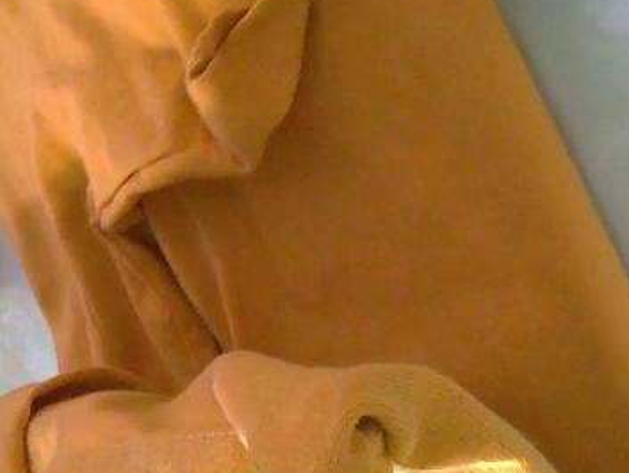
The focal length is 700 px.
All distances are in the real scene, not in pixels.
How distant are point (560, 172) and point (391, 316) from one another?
6.2cm

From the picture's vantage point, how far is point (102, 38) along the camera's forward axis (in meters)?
0.202

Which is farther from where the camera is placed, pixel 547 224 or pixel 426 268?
pixel 426 268

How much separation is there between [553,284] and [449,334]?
0.104ft

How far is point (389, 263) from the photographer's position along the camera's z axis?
18.0 centimetres

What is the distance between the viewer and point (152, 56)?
19.4 centimetres

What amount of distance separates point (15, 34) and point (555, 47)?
17.4 centimetres

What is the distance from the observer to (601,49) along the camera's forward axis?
0.134 m

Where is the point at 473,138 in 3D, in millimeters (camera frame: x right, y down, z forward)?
(34, -21, 152)

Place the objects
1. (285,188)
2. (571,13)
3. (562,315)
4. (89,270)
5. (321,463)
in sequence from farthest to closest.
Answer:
(89,270)
(285,188)
(562,315)
(571,13)
(321,463)

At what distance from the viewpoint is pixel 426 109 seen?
0.511ft

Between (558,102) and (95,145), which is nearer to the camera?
(558,102)

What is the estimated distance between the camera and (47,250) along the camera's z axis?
0.280m

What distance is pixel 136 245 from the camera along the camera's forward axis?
22.9cm

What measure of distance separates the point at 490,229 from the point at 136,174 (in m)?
0.093

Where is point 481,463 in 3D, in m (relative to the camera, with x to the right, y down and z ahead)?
(0.026, 0.035, 0.109)

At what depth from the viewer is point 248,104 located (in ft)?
0.528

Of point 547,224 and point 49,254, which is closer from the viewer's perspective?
point 547,224

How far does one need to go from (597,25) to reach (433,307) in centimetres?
7.6

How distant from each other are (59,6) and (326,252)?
0.369ft

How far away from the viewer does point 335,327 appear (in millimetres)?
198

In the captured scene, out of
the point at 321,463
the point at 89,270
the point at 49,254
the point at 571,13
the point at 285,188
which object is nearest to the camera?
the point at 321,463

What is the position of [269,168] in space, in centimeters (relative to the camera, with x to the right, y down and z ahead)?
(-1.2, -1.8, 18.8)
